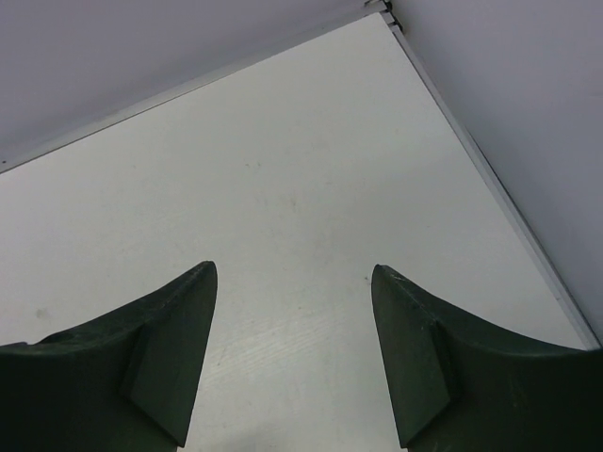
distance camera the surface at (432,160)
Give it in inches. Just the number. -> 19.0
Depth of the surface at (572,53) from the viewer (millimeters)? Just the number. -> 319
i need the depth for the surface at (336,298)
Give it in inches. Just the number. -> 17.7
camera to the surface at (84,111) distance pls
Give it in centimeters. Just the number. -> 61.2
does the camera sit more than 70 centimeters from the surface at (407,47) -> nope
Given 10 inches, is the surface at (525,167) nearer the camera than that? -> nope
